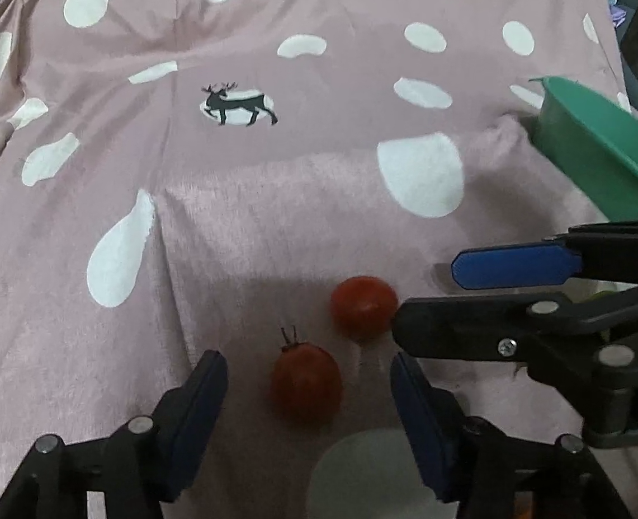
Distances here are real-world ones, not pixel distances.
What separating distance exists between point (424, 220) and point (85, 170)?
252mm

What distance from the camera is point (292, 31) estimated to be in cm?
41.0

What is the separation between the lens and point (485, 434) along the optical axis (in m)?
0.069

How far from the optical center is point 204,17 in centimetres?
36.5

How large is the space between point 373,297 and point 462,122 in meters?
0.249

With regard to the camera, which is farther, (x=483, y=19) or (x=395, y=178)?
(x=483, y=19)

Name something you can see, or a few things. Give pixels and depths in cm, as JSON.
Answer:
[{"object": "round tomato", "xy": [363, 306], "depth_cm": 14.4}, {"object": "spotted cloth", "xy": [257, 186], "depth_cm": 18.1}, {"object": "stemmed tomato", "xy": [306, 388], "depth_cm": 11.6}]

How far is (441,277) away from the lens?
6.98 inches

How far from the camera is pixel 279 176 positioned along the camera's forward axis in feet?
0.610

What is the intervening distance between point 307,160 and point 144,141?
0.145 meters

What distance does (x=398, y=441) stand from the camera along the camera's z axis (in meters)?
0.126

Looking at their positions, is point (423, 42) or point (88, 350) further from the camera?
point (423, 42)

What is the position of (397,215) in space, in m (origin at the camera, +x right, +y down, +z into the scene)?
(0.046, -0.026, 0.197)

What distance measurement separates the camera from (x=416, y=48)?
420 millimetres

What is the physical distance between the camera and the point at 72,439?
0.359 feet

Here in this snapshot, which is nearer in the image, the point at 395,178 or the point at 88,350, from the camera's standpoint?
the point at 88,350

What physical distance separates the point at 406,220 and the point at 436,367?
0.089 metres

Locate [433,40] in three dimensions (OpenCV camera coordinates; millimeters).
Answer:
(177, -340, 433)
